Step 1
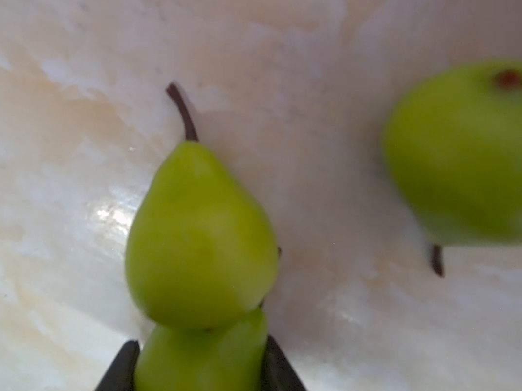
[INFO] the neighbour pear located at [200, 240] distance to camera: 2.4 inches.
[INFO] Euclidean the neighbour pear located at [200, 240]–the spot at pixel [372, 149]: 1.8 inches.
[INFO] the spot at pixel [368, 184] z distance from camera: 3.3 inches.
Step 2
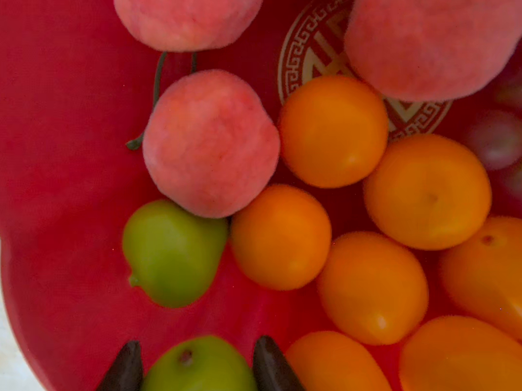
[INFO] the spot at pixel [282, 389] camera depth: 3.1 inches.
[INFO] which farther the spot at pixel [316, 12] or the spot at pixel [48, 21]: The spot at pixel [316, 12].
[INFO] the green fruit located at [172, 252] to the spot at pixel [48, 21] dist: 2.9 inches.
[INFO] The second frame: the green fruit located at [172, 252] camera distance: 3.7 inches.
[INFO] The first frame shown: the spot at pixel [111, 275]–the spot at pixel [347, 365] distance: 2.8 inches.
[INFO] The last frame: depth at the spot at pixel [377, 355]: 4.5 inches.
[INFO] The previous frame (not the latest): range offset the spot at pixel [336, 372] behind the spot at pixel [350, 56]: 1.2 inches.
